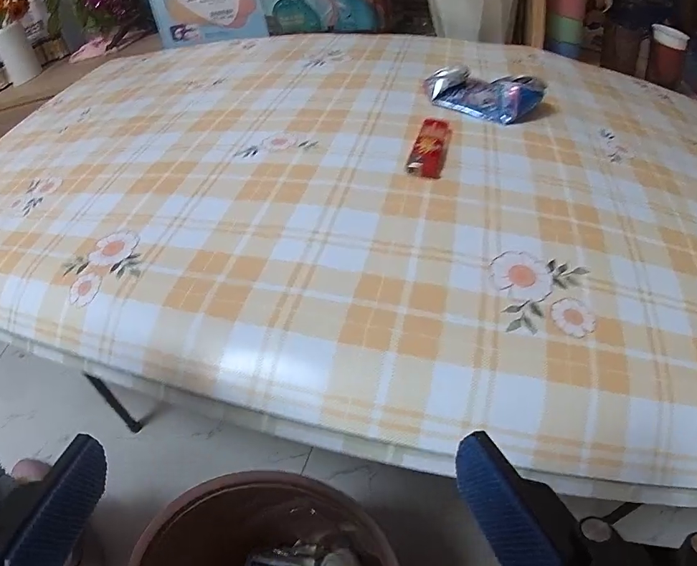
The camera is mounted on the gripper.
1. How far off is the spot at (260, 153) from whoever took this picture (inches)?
Approximately 13.8 in.
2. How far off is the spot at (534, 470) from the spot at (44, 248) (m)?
I'd say 0.365 m.
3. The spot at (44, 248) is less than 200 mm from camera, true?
No.
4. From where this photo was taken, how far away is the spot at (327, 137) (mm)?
That's 360 mm.
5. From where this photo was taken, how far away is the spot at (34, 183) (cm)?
About 37.2 cm.
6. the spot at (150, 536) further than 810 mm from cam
No.
